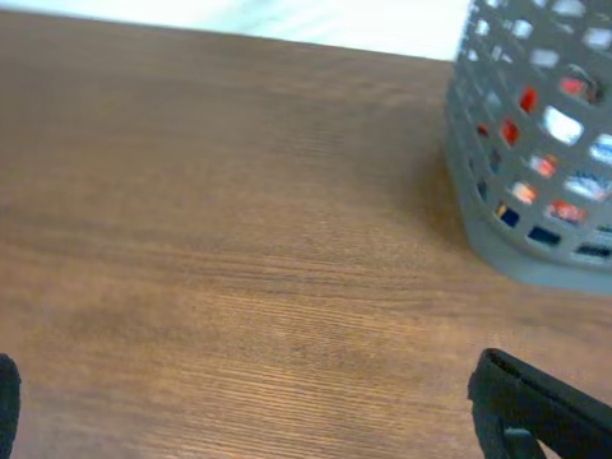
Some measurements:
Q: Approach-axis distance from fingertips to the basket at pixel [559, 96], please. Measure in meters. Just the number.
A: 0.149
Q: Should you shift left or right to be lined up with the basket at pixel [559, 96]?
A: right
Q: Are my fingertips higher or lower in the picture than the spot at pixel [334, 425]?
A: higher
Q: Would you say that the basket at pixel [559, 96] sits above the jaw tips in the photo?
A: yes
